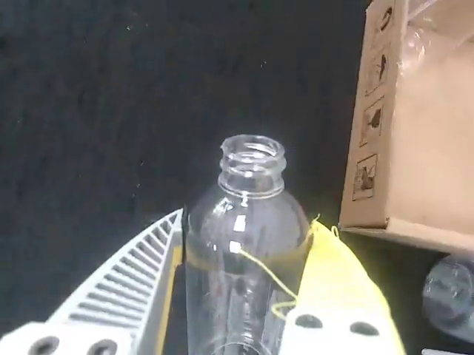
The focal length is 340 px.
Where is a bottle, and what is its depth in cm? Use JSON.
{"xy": [448, 290], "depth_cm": 18.2}
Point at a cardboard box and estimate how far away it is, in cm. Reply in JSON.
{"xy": [409, 186], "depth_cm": 21.1}
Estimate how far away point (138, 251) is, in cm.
10.5
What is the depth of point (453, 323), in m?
0.176
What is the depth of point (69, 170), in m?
0.197
